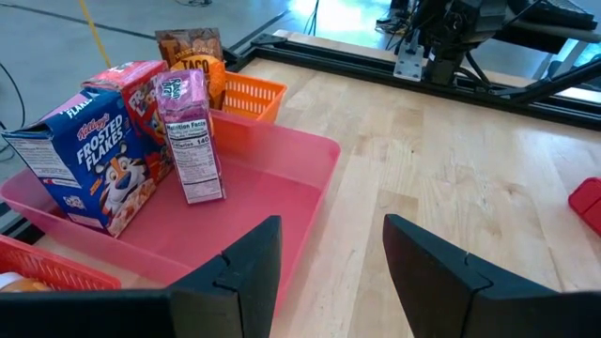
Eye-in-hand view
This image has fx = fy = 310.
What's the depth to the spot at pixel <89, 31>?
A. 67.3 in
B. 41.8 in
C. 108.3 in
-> C. 108.3 in
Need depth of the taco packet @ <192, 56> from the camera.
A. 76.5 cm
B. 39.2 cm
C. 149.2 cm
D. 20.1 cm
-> B. 39.2 cm
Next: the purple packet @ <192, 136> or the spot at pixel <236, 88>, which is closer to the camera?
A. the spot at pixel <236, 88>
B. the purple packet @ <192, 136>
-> B. the purple packet @ <192, 136>
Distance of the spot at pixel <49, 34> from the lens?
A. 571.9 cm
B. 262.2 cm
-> B. 262.2 cm
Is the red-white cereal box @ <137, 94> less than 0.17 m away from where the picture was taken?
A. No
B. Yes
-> A. No
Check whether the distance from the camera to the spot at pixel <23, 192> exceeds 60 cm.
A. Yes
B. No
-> B. No
